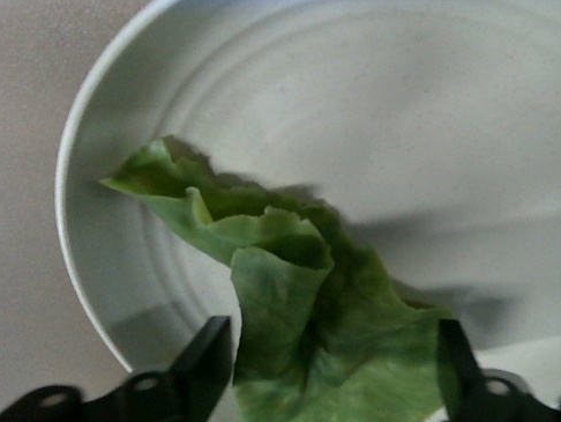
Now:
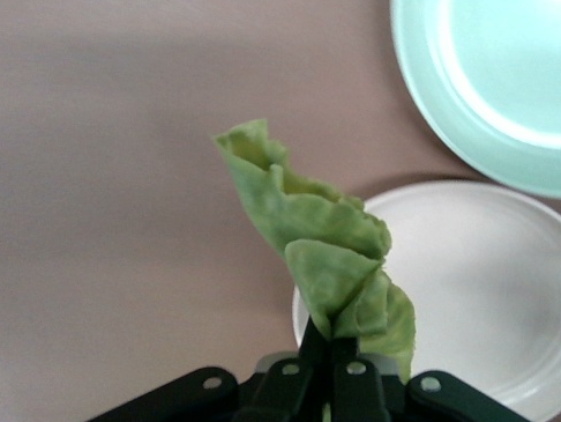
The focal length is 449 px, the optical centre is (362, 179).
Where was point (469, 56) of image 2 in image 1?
out of view
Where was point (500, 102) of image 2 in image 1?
out of view
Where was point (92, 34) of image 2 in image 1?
out of view
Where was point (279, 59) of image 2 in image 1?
out of view
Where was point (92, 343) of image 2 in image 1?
out of view
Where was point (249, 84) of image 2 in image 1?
out of view
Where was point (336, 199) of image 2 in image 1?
moved
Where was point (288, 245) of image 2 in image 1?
moved
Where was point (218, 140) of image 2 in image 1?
moved
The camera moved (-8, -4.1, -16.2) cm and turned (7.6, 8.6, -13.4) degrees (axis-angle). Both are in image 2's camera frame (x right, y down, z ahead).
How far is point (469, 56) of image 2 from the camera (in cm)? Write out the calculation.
In image 1: out of view, so can't triangulate
Estimated depth ≈ 23.9 cm
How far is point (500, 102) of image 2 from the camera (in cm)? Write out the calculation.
In image 1: out of view, so can't triangulate
Estimated depth ≈ 24.7 cm
